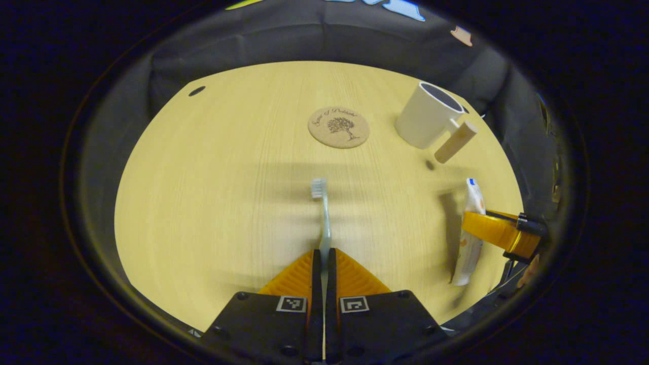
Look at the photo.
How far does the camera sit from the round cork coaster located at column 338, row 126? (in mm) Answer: 227
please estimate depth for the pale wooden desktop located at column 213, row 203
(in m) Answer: 0.166
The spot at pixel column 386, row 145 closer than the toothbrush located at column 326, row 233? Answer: no
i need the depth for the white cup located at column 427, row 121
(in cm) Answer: 18.0
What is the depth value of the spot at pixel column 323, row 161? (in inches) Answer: 8.0
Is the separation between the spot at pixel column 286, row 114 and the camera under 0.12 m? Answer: no
